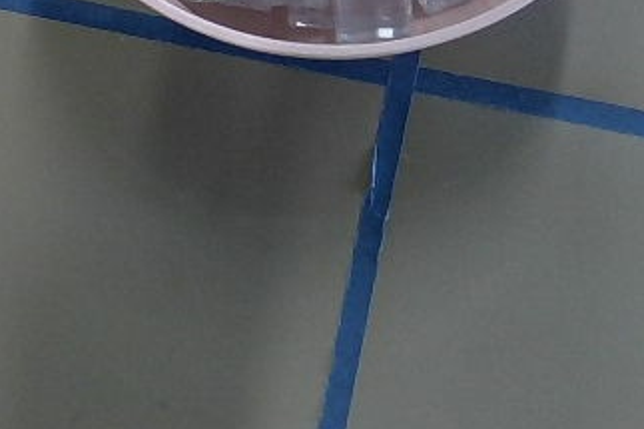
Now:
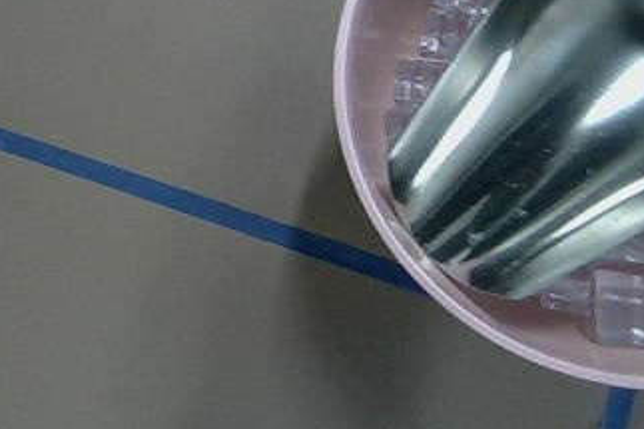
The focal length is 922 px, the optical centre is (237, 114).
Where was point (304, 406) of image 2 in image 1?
[61, 178]
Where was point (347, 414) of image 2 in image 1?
[109, 180]
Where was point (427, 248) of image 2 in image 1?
out of view
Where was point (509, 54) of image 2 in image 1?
out of view
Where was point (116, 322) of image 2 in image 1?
out of view
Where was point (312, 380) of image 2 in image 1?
[67, 150]
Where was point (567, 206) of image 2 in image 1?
out of view
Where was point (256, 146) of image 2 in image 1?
out of view
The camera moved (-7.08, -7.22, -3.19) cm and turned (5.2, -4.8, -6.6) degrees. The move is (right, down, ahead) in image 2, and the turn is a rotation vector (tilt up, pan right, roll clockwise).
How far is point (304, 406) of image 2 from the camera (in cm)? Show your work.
In image 1: (61, 178)
Lens distortion: small
Without the rotation = (61, 178) rotated by (-5.2, 4.8, 6.6) degrees = (128, 245)
Parallax in x = 128 - 304 = -176 px
Pixels from centre = 128 - 237 = -109 px
Depth = (focal length · move right - pixels from centre · move ahead) / parallax = (922 · (-7.08) - (-109) · (-3.19)) / (-176) = (-6527.76 - 347.71) / (-176) = -6875.47 / (-176) = 39.1 cm
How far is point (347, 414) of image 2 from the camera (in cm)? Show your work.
In image 1: (109, 180)
Lens distortion: small
Without the rotation = (109, 180) rotated by (-5.2, 4.8, 6.6) degrees = (174, 253)
Parallax in x = 174 - 347 = -173 px
Pixels from centre = 174 - 237 = -63 px
Depth = (focal length · move right - pixels from centre · move ahead) / parallax = (922 · (-7.08) - (-63) · (-3.19)) / (-173) = (-6527.76 - 200.97) / (-173) = -6728.73 / (-173) = 38.9 cm
